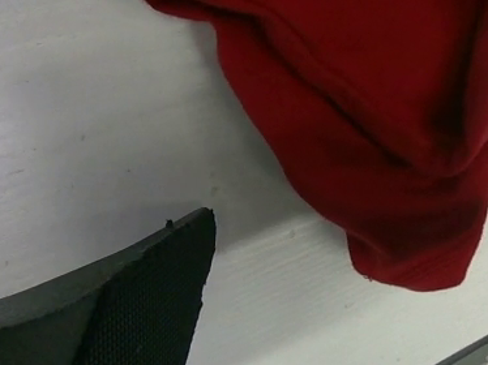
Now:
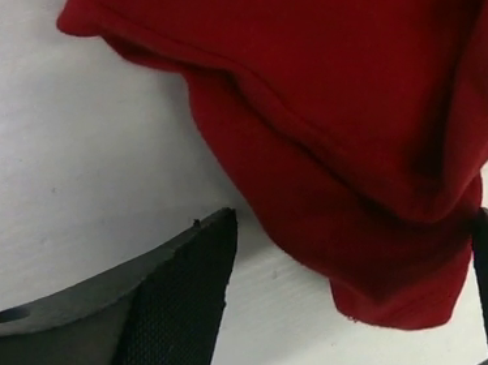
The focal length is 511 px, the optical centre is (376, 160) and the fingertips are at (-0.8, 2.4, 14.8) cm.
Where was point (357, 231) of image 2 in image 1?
[377, 183]
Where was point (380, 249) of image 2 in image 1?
[399, 201]
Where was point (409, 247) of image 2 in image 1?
[427, 200]
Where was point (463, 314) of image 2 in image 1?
[477, 280]
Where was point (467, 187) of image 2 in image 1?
[485, 144]
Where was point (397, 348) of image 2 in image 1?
[410, 310]
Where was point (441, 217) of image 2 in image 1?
[460, 170]
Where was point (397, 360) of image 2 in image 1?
[409, 324]
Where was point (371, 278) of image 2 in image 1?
[388, 235]
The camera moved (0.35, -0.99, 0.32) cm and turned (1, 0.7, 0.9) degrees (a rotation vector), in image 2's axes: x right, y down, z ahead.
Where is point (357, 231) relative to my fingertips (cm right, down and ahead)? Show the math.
In image 1: (377, 183)
Lens distortion: small
Corrected for the turn = (377, 183) rotated by (-1, -0.7, -0.9) degrees = (371, 192)
Shift in y = 192 - 231 = -39 px
Pixels from centre = 192 - 160 = 32 px
Depth = (focal length * move down - pixels from centre * move ahead) / shift = (511 * (-0.99) - 32 * 0.32) / (-39) = (-505.89 - 10.24) / (-39) = -516.13 / (-39) = 13.2 cm
Right of the camera = (x - centre x) * depth / focal length = (357 - 376) * 13.2 / 511 = -0.5 cm
Down from the camera = (y - centre y) * depth / focal length = (231 - 160) * 13.2 / 511 = 1.8 cm
From the fingertips = (right, down, depth) - fingertips = (-0.5, 1.8, 13.2) - (-0.8, 2.4, 14.8) = (0.3, -0.6, -1.6) cm
Between the fingers? maybe
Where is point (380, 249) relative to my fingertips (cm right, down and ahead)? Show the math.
In image 1: (399, 201)
Lens distortion: small
Corrected for the turn = (399, 201) rotated by (-1, -0.7, -0.9) degrees = (393, 210)
Shift in y = 210 - 249 = -39 px
Pixels from centre = 210 - 160 = 50 px
Depth = (focal length * move down - pixels from centre * move ahead) / shift = (511 * (-0.99) - 50 * 0.32) / (-39) = (-505.89 - 16) / (-39) = -521.89 / (-39) = 13.4 cm
Right of the camera = (x - centre x) * depth / focal length = (380 - 376) * 13.4 / 511 = 0.1 cm
Down from the camera = (y - centre y) * depth / focal length = (249 - 160) * 13.4 / 511 = 2.3 cm
From the fingertips = (right, down, depth) - fingertips = (0.1, 2.3, 13.4) - (-0.8, 2.4, 14.8) = (0.9, -0.1, -1.4) cm
Between the fingers? maybe
